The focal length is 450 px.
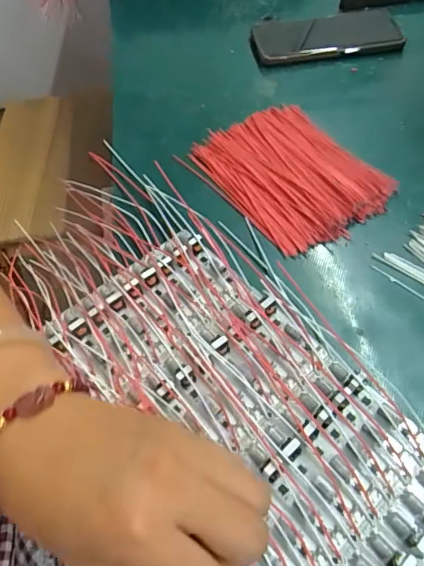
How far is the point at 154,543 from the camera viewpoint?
16.5 cm

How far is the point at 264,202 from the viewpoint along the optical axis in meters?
0.38

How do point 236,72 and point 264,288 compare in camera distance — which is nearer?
point 264,288

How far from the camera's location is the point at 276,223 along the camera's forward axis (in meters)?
0.36

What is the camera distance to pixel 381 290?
32.8cm

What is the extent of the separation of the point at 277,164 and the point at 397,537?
11.01 inches

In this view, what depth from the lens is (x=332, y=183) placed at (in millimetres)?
371

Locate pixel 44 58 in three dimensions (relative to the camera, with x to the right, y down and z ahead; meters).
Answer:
(-0.674, -0.903, 1.819)

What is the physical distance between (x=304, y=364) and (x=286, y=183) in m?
0.16

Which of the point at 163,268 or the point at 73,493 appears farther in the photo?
the point at 163,268

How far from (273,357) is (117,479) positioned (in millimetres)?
146

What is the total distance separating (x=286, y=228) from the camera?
361 mm

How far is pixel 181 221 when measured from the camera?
362 mm

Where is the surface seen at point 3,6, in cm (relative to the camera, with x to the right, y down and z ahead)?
(-74.5, -98.8, 161.9)

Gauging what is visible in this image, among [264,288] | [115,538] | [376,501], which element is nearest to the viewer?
[115,538]

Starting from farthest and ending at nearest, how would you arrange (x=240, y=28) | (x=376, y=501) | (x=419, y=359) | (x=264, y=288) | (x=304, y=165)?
(x=240, y=28), (x=304, y=165), (x=264, y=288), (x=419, y=359), (x=376, y=501)

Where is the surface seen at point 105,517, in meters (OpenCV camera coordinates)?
(-0.039, 0.086, 0.167)

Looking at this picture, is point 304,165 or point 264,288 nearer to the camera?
point 264,288

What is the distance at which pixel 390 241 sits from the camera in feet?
1.15

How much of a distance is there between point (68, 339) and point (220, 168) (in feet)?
0.65

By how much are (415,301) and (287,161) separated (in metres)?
0.16

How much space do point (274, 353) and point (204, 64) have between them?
0.54 m

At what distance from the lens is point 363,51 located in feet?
1.61
